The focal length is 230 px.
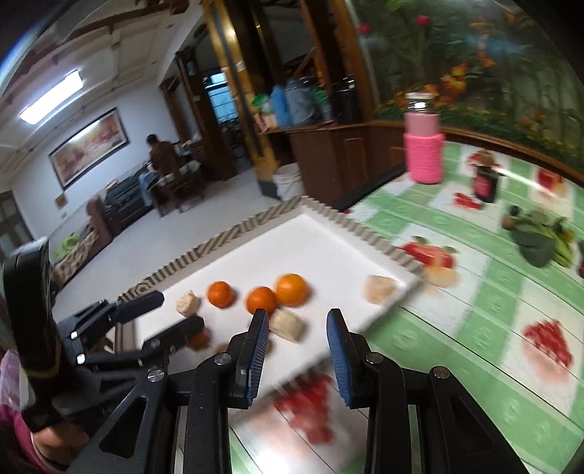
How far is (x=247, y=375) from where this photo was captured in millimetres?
72

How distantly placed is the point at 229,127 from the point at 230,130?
0.215 ft

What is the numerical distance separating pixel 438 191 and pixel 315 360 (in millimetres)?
387

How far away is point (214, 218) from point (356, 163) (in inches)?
65.47

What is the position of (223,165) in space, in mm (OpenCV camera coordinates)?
(-1158, -1561, 3380)

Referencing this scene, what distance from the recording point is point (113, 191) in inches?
131.15

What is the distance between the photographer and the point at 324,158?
1.41 meters

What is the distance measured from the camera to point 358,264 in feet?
0.85

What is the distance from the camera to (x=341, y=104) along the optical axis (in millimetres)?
1147

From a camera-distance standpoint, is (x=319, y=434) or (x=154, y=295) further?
(x=154, y=295)

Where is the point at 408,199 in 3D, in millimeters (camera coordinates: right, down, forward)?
(206, -108, 358)

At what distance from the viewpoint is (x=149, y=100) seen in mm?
3098

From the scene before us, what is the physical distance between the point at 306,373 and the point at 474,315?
179mm

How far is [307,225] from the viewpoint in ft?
1.11

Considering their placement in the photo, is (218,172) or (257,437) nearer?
(257,437)

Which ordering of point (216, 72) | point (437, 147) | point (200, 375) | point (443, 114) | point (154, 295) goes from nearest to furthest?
point (200, 375) → point (154, 295) → point (437, 147) → point (443, 114) → point (216, 72)

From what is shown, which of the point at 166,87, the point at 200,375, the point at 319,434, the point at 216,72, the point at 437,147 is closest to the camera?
the point at 200,375

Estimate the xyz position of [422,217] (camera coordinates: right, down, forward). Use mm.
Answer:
(201, -65, 308)

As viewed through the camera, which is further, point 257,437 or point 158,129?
point 158,129

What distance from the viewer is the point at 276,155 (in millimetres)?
1928

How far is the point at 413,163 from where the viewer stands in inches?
14.84

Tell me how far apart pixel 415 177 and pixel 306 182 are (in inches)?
55.27

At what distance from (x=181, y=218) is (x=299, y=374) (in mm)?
3035
